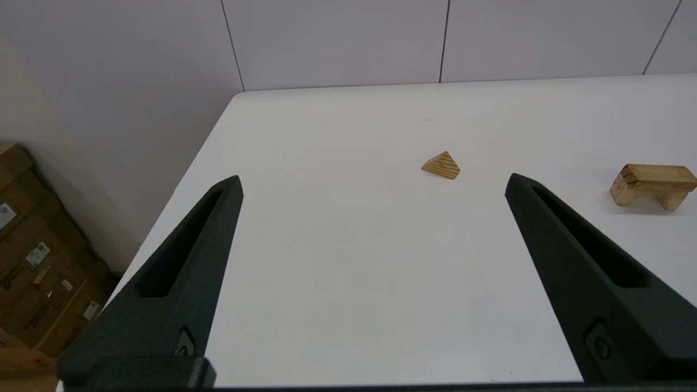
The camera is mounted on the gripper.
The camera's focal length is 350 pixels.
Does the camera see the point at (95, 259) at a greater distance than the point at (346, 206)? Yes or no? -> yes
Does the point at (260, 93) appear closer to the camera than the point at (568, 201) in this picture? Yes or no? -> no
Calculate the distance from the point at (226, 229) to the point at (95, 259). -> It's about 137.6cm.
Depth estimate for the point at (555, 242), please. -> The depth is 9.6cm.
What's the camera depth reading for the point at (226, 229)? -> It's roughly 10.5cm from the lens.
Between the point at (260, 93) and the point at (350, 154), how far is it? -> Roughly 30.5cm in a straight line.
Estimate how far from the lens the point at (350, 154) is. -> I'd say 52.5cm.
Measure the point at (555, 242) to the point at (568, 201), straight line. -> Best guess: 39.3cm.
